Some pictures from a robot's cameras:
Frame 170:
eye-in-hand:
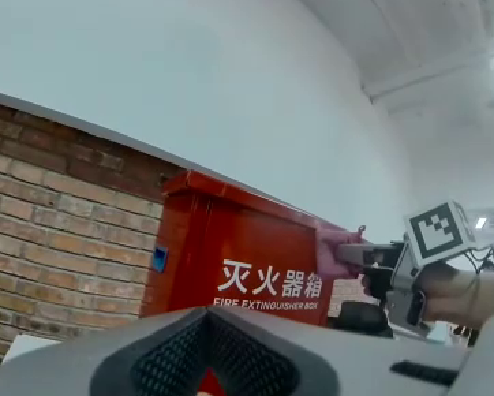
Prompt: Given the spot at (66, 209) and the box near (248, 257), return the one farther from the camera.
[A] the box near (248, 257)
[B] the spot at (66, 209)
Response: B

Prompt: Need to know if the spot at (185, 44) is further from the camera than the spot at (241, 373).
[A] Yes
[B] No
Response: A

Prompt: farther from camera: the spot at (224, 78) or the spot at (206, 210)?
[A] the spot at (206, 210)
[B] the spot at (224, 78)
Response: B

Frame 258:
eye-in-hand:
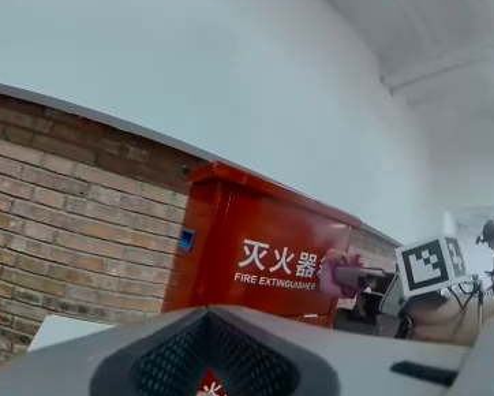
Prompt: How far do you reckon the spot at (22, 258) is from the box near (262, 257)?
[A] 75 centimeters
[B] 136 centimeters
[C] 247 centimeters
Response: A

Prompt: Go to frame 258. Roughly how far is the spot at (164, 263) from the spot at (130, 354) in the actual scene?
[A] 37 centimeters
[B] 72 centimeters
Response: B

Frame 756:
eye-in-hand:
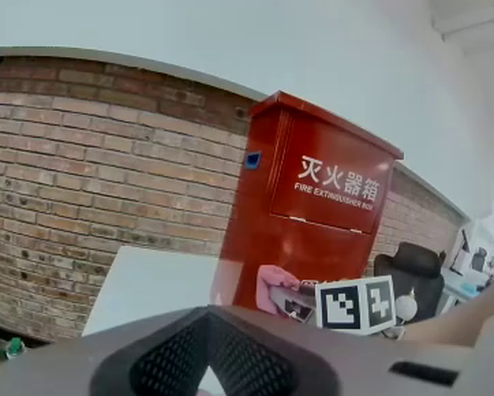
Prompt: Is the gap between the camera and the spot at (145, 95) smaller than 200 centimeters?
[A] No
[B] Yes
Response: B

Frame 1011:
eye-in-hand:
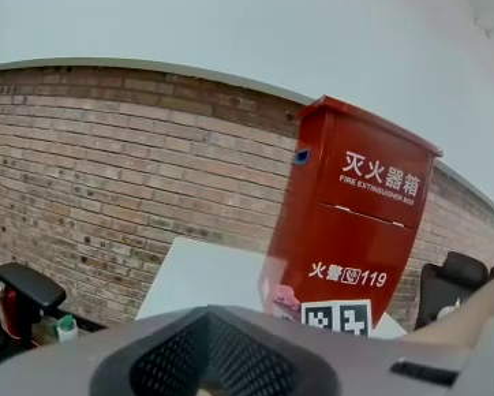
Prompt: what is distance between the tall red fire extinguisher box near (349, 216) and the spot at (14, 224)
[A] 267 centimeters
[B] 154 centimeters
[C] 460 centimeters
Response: B

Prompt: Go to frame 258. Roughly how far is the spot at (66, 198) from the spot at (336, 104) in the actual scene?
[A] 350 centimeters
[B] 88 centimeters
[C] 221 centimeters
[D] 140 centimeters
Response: D

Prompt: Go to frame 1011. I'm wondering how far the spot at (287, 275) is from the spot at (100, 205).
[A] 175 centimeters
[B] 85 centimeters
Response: B

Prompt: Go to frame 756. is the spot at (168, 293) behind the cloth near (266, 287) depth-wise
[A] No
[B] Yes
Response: B

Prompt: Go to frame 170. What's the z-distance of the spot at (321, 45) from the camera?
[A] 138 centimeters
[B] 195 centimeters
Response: A

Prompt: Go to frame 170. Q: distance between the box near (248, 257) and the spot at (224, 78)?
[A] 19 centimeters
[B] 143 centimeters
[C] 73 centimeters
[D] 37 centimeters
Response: C

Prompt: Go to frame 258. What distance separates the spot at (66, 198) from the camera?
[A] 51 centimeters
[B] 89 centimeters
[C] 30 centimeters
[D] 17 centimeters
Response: A

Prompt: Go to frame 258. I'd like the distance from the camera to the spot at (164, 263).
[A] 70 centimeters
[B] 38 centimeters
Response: A

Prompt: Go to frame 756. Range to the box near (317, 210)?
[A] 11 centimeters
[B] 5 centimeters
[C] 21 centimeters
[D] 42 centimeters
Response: D

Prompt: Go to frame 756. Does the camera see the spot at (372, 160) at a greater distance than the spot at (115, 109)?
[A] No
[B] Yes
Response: A

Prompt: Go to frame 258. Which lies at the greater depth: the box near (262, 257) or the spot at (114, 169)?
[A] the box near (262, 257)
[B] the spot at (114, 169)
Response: B

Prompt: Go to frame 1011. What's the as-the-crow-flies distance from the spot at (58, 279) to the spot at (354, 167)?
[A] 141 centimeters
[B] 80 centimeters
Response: A

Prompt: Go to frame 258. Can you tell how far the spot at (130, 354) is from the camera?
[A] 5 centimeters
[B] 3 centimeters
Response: A

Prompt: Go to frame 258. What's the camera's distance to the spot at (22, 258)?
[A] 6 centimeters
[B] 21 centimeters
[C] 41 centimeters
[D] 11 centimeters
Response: C

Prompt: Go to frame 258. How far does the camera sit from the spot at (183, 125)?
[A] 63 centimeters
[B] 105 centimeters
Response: A

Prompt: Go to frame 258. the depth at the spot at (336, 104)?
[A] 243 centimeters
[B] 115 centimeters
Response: B

